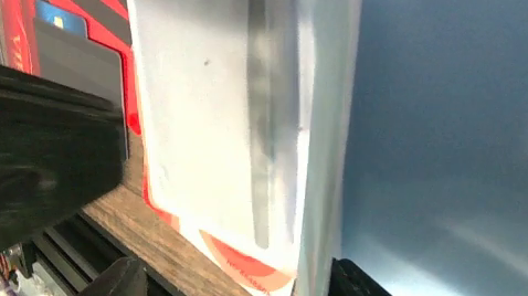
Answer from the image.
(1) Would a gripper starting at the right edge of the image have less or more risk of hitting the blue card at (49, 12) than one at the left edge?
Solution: less
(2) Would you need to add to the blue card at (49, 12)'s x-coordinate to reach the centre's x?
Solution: yes
